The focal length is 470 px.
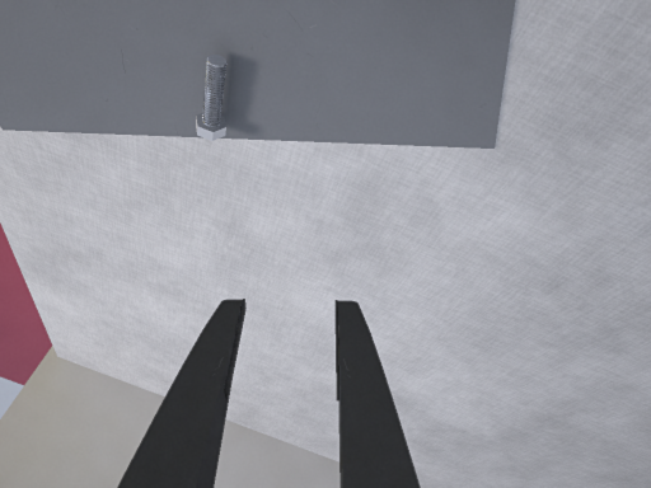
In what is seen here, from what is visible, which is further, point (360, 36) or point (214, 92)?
point (214, 92)

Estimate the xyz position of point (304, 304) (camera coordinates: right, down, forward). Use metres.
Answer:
(-0.014, 0.041, 0.321)

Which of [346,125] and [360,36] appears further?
[346,125]

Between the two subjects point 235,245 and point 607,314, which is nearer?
point 607,314

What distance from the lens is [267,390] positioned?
1.494 ft

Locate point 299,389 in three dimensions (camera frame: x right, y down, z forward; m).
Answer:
(-0.024, 0.133, 0.433)

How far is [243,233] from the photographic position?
279 millimetres

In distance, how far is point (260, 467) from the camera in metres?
0.54

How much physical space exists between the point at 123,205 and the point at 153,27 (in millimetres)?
129

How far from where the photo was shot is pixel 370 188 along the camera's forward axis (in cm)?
22.7

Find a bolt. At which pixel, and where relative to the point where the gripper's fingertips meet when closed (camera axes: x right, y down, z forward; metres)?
(212, 101), offset (-0.036, -0.079, 0.050)

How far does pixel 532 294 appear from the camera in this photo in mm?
253

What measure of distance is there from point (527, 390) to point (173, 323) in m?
0.28

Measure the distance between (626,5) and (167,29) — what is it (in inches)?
6.39

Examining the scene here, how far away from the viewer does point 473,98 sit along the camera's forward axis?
0.18 metres

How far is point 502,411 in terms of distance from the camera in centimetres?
36.1

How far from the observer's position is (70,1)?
19.3 cm

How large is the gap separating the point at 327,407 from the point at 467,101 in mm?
343
